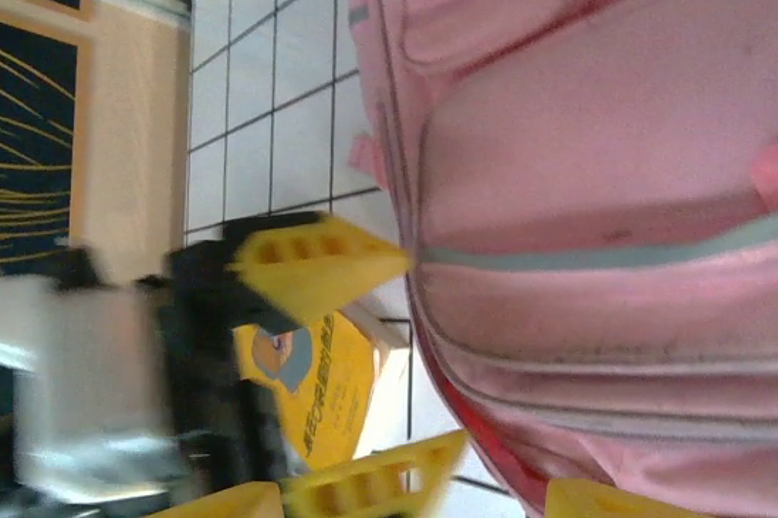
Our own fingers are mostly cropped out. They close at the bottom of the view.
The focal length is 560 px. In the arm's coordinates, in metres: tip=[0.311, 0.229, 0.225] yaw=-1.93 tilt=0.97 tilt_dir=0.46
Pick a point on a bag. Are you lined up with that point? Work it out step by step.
Bag: pixel (626, 169)
Spot straight below the gripper: (717, 438)
Gap right in the image ≈ -0.025 m
Gap up in the image ≈ 0.103 m
Image right, in the arm's axes = (cos(yaw), sin(yaw)) = (cos(-1.93), sin(-1.93)) = (-0.352, -0.936)
Image up, in the arm's axes = (-sin(yaw), cos(yaw)) = (0.936, -0.352)
Move = gap right × image right + gap up × image up = -0.025 × (-0.352, -0.936) + 0.103 × (0.936, -0.352) = (0.105, -0.013) m
Target = tip + move = (0.311, 0.229) + (0.105, -0.013) = (0.416, 0.216) m
Distance to move = √(0.105² + (-0.013)²) = 0.106 m
Lined up (within 0.02 m)? 0.106 ≥ 0.02, so no
